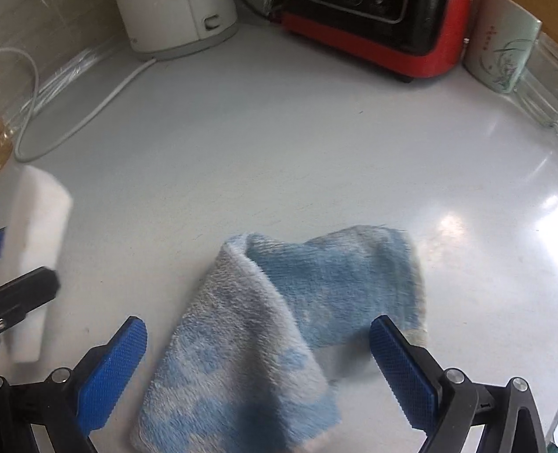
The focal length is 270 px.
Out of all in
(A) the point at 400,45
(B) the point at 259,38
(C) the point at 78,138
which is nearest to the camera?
(A) the point at 400,45

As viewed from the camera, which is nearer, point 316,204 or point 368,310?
point 368,310

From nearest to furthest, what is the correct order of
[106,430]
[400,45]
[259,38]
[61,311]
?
[106,430] < [61,311] < [400,45] < [259,38]

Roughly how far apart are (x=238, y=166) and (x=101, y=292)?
12.3cm

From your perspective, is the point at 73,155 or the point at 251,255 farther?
the point at 73,155

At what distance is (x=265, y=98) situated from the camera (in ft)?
0.697

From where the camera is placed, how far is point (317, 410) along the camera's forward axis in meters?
0.080

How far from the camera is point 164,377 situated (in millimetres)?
101

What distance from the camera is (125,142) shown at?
198 mm

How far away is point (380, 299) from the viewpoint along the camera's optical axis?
4.55 inches

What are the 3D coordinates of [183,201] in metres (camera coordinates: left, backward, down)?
(0.061, -0.167, -0.017)

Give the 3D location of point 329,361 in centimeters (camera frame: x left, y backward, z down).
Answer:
(-2.6, -12.1, 6.7)

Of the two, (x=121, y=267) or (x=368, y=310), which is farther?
(x=121, y=267)

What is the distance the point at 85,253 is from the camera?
0.152 meters

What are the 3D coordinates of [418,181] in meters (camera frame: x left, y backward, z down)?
(-0.098, -0.171, -0.032)

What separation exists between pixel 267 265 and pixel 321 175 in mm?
79

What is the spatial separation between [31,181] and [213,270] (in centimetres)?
10.1

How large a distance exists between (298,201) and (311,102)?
0.099 meters

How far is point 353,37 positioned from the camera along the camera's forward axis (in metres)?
0.210

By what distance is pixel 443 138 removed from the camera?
0.192m

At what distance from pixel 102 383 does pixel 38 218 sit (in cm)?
7.8

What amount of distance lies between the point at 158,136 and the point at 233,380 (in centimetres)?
18.8

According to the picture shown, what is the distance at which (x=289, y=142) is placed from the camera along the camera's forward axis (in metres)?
0.187
